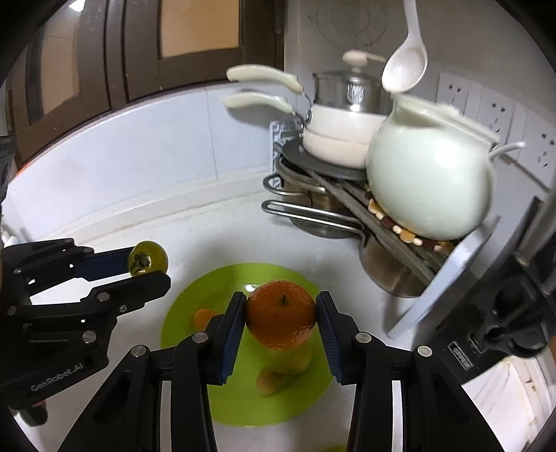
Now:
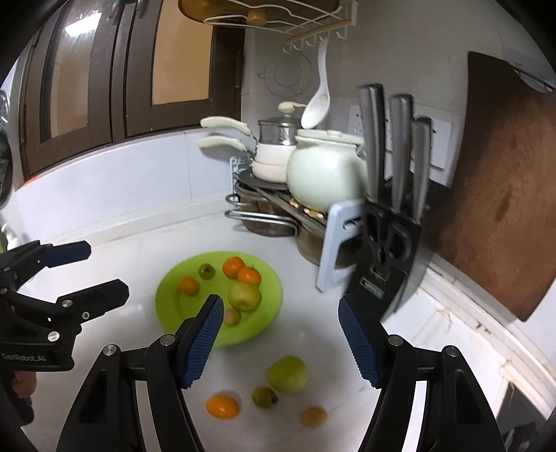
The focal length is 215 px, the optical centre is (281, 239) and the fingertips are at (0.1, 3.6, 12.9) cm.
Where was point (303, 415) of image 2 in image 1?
out of view
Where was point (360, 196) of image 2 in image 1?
[481, 224]
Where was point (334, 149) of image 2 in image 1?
[459, 140]
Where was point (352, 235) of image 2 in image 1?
[455, 280]
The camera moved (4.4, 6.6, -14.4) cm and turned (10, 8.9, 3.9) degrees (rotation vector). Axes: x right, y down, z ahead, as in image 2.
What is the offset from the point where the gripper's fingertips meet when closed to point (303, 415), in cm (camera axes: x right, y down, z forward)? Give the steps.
Same point in image 1: out of view, so can't triangulate
Estimated depth ≈ 18.2 cm
Right of the camera ≈ 2.6 cm
Down from the camera ≈ 20.1 cm
Offset = (right, down, depth) − fingertips = (2.6, 20.1, 18.2) − (0.1, 3.6, 12.9) = (2.5, 16.5, 5.3) cm
Between the fingers? no
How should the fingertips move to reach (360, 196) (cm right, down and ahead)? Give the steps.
Same point in image 1: (481, 224)
Lens distortion: too large to triangulate
Estimated depth ≈ 31.3 cm
Right of the camera ≈ 12.3 cm
Down from the camera ≈ -6.6 cm
Offset = (right, down, depth) − fingertips = (12.3, -6.6, 31.3) − (0.1, 3.6, 12.9) = (12.2, -10.2, 18.4) cm
Between the fingers? no
